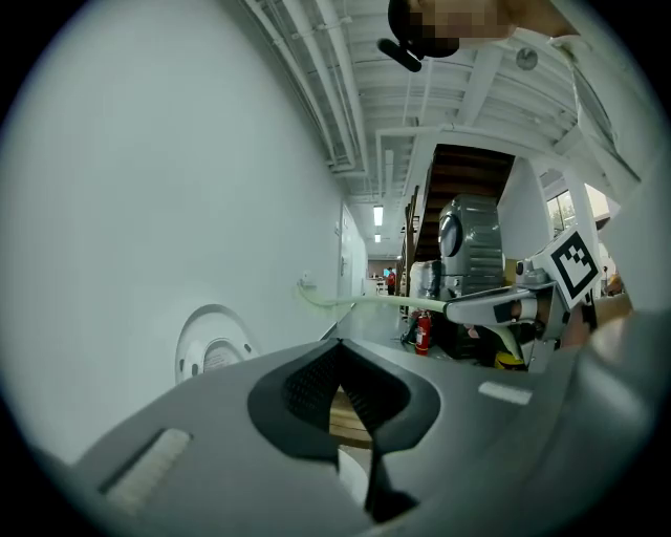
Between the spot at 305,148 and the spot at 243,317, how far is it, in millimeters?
1344 millimeters

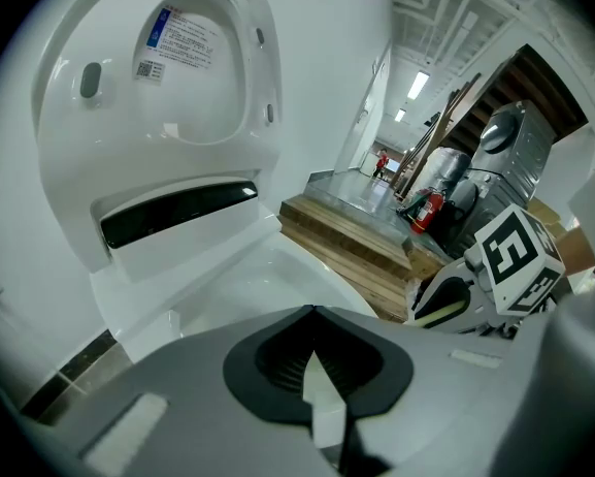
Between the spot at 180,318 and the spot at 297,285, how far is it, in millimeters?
277 millimeters

